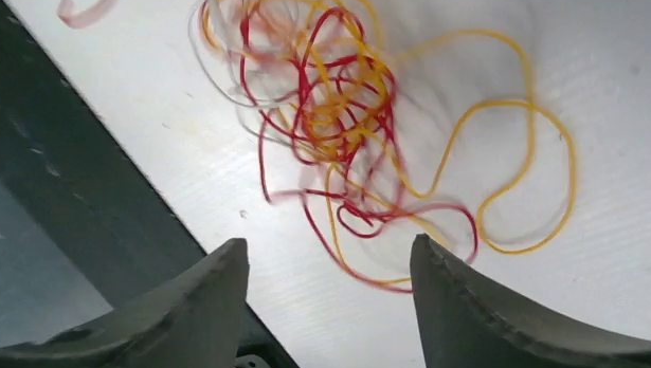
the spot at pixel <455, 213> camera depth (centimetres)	23.6
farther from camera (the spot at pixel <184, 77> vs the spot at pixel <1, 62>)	spot at pixel <1, 62>
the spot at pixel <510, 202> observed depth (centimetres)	22.3
